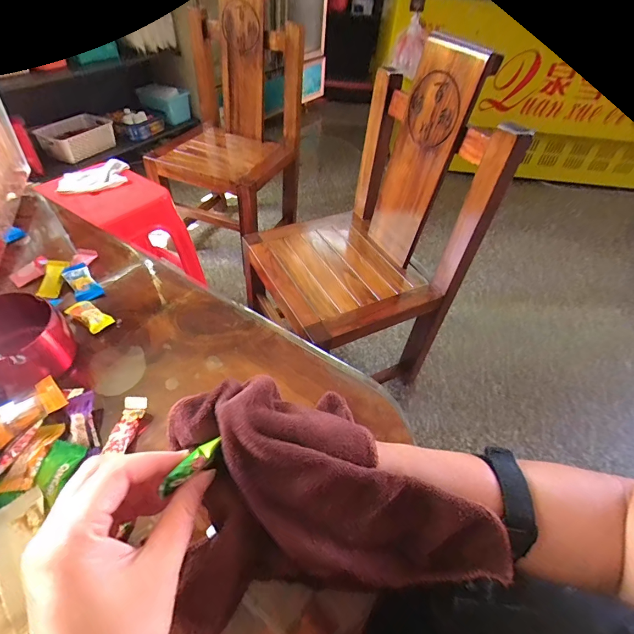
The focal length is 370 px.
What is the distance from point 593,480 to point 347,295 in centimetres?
68.3

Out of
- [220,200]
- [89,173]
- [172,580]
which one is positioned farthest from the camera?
[220,200]

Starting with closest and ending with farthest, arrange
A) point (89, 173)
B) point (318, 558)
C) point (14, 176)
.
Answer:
point (318, 558) < point (14, 176) < point (89, 173)

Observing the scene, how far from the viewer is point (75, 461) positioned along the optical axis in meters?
0.278

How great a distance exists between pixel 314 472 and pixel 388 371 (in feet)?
3.528

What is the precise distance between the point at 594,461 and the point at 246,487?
131.1cm

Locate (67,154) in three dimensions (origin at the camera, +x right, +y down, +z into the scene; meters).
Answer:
(-1.254, -0.815, 1.853)

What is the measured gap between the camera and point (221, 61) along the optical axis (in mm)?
1451

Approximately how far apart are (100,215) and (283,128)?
0.870m

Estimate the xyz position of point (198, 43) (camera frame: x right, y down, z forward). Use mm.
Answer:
(-469, -1082, 1461)

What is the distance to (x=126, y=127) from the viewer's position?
2100mm

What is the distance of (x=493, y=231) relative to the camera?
2.459 m

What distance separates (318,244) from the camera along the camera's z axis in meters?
1.086

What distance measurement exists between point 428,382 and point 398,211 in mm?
610

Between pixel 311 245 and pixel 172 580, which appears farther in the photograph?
pixel 311 245

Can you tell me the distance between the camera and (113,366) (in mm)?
349

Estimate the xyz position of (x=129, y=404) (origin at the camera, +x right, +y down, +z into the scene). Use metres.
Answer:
(-0.159, 0.074, 0.313)

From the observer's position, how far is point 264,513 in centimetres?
21.6

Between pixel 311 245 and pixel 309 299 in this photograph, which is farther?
pixel 311 245

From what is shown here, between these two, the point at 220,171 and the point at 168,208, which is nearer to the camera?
the point at 168,208

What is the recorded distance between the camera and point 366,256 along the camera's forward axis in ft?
3.519

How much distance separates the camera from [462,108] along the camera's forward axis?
75.5cm

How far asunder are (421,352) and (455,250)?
0.444 metres
